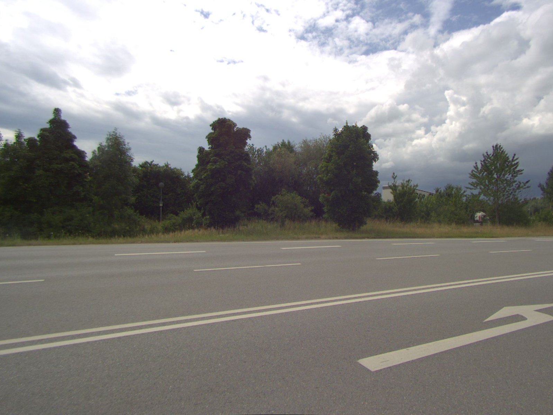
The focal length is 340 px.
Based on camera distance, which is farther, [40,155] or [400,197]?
[400,197]

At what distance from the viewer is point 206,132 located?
2554 centimetres

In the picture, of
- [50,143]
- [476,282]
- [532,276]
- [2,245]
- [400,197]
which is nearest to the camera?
[476,282]

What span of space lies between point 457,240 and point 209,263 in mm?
14195

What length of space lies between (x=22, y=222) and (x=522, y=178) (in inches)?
1772

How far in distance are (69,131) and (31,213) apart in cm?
614

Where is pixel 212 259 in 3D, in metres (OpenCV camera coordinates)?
(-1.79, 1.41, 9.59)

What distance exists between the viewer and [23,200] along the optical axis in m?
23.0

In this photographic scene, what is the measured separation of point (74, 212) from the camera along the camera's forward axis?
21.6 meters

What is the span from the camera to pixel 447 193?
138ft

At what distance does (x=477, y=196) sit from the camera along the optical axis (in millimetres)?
40208

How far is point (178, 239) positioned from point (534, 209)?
4403 centimetres

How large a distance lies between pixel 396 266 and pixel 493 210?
3625 centimetres

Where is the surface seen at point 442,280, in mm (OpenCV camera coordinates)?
(3558, 1512, 7235)

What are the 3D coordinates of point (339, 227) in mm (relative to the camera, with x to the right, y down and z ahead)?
(4946, 1461, 26635)

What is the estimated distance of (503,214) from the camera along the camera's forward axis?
128 ft

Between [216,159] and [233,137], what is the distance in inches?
95.6

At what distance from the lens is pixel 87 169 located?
79.5ft

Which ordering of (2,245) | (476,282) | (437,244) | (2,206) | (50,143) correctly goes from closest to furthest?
(476,282)
(2,245)
(437,244)
(2,206)
(50,143)

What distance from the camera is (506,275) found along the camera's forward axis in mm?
7962

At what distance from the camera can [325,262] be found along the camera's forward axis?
9.37 metres

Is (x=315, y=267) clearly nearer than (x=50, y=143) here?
Yes

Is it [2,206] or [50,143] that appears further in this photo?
[50,143]
